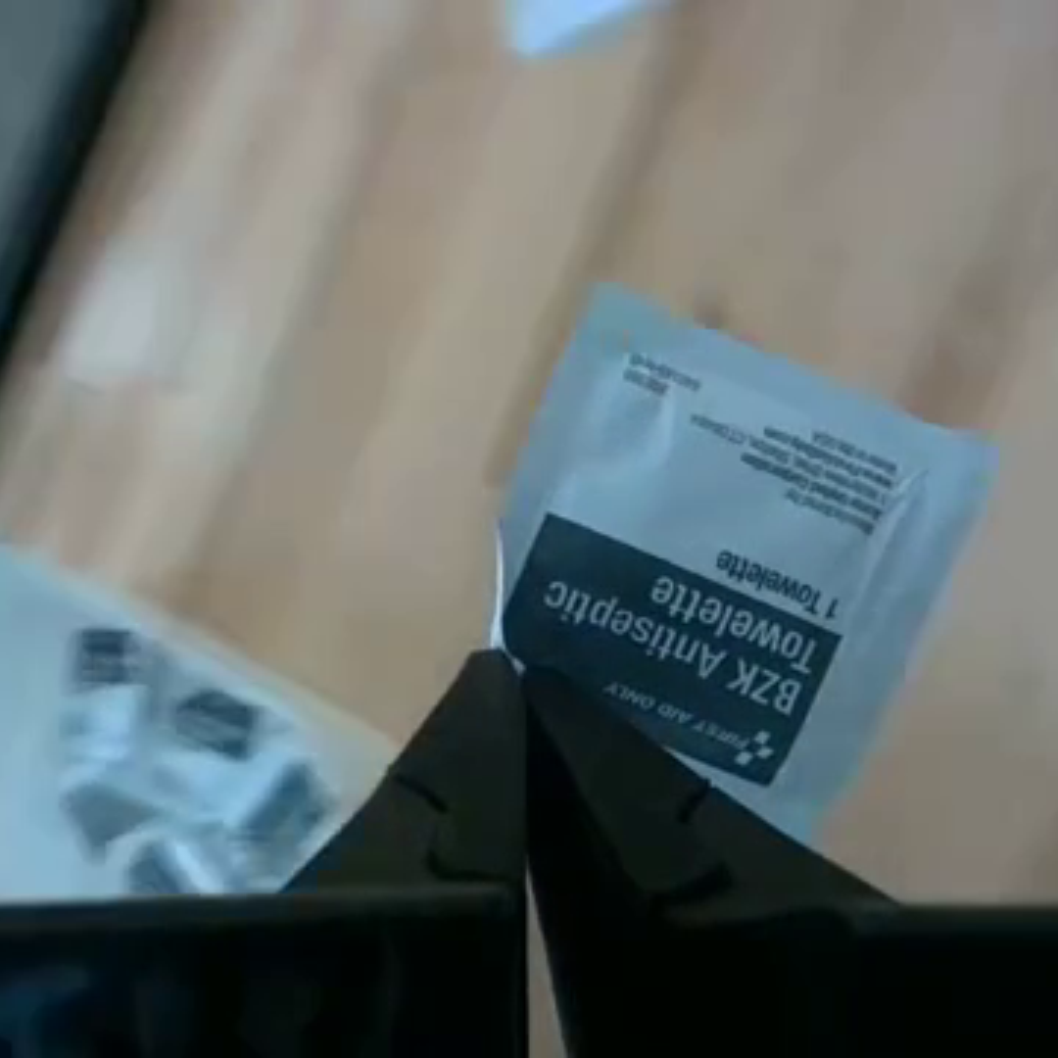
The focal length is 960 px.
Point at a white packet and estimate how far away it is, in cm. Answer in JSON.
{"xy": [739, 515], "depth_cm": 10.5}
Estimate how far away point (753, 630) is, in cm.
10.5
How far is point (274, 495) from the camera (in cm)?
33.4
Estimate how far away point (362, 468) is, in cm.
32.1
